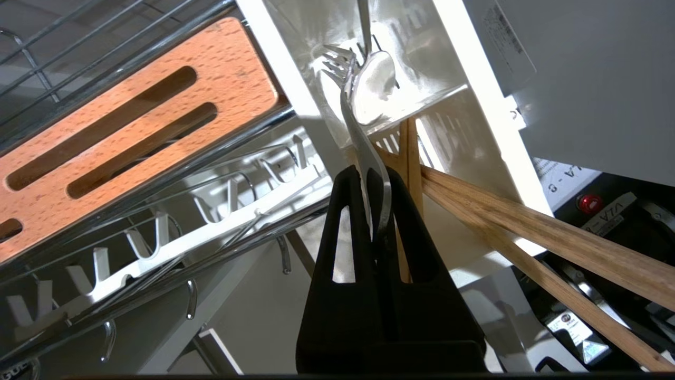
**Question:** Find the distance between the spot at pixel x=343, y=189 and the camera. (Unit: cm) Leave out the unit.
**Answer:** 11.7

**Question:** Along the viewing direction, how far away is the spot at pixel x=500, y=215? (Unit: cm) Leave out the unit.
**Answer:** 13.3

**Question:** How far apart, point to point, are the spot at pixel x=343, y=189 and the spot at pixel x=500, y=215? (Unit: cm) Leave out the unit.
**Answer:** 6.4

